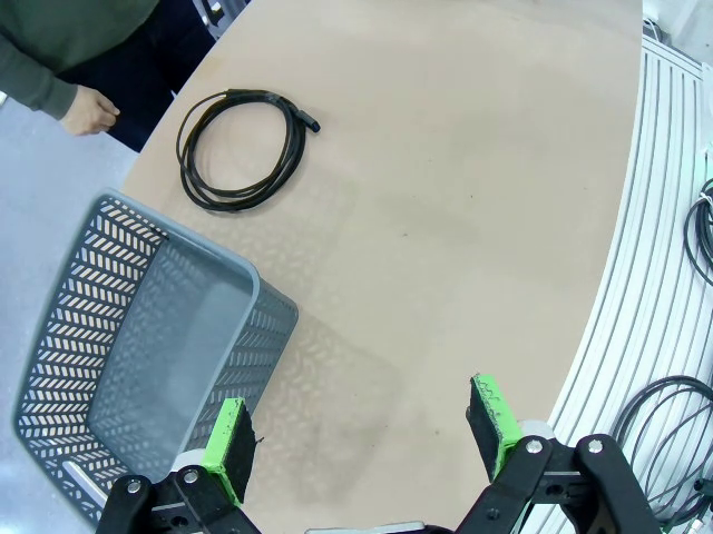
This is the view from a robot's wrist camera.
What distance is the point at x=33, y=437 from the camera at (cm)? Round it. 34cm
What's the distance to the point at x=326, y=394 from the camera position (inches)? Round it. 15in
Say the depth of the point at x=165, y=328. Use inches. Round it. 17in
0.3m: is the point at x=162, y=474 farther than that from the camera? yes
